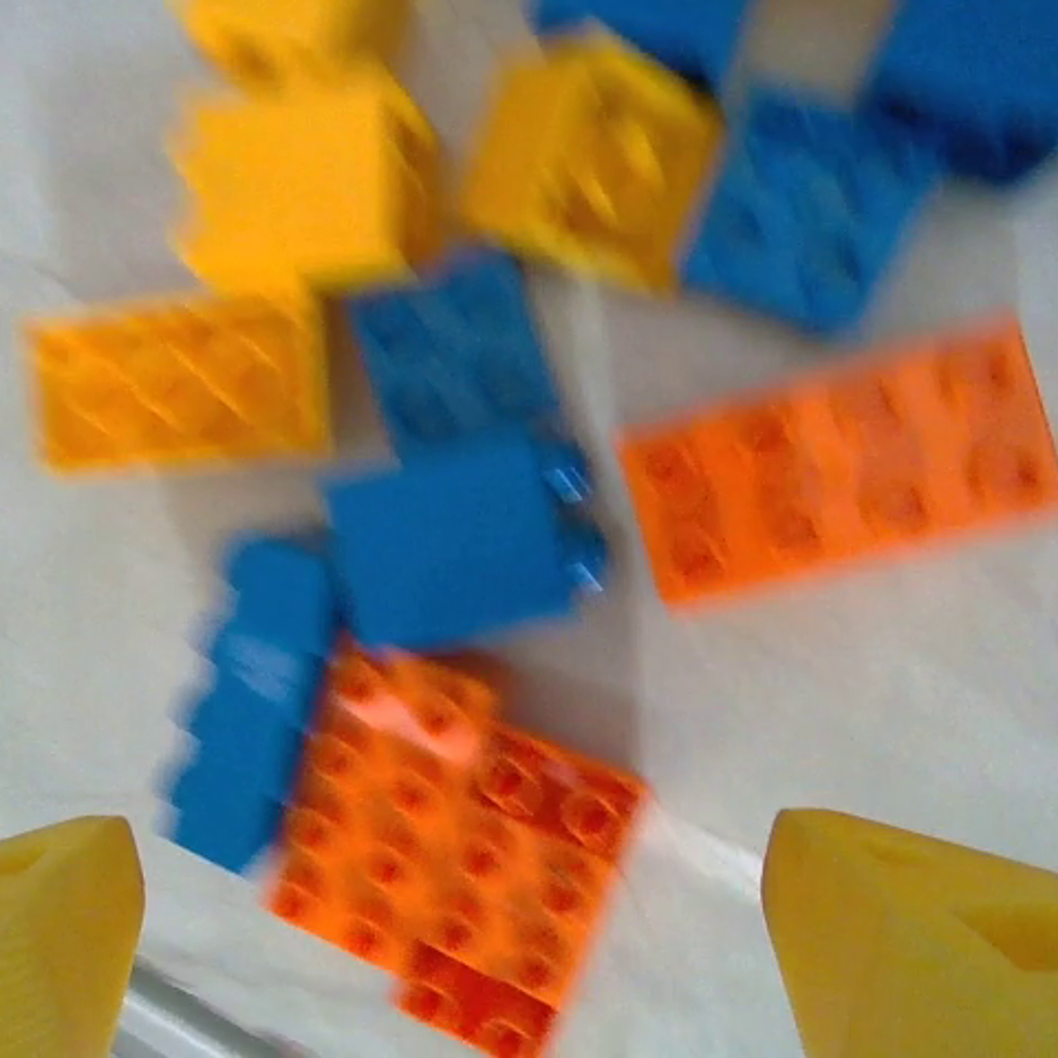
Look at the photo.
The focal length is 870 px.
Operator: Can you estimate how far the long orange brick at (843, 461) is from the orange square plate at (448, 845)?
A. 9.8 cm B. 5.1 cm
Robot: A
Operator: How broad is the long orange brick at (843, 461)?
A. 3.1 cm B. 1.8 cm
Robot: A
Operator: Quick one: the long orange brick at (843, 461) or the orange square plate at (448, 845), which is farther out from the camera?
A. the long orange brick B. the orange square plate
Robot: B
